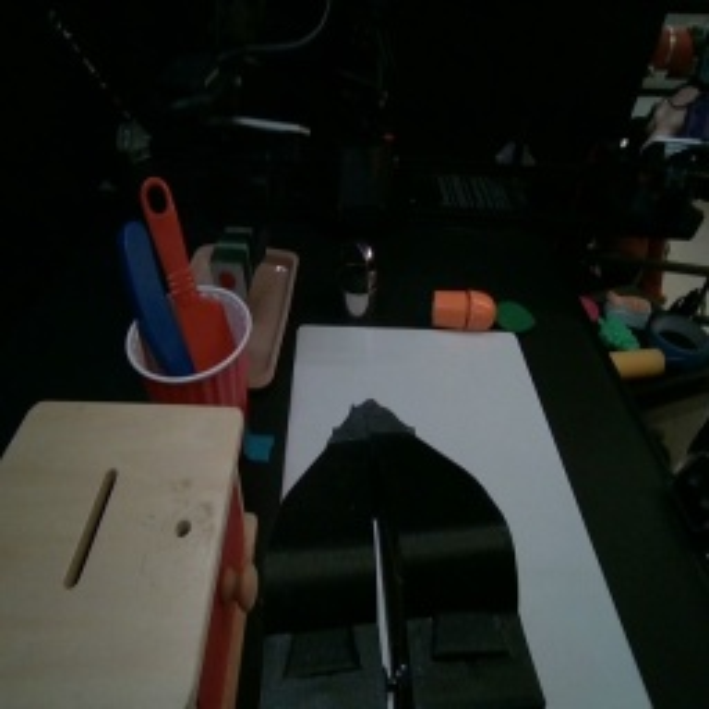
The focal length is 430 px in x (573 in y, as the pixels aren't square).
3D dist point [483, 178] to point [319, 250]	0.370 meters
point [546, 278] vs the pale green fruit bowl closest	Not found
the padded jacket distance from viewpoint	Can't see any padded jacket
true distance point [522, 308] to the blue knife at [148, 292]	0.441 meters
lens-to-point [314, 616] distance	0.072 meters
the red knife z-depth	0.366 meters
